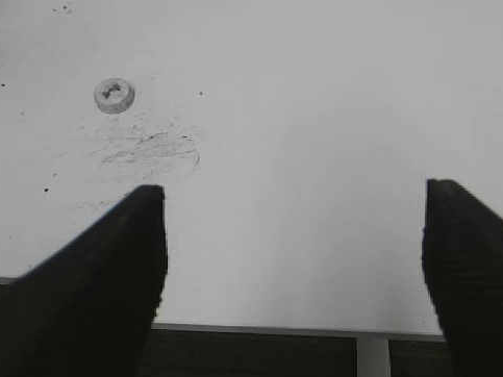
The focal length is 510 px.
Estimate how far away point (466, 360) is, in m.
0.098
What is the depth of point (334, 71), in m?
0.457
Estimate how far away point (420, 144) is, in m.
0.414
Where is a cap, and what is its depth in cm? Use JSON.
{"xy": [114, 95], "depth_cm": 41.8}
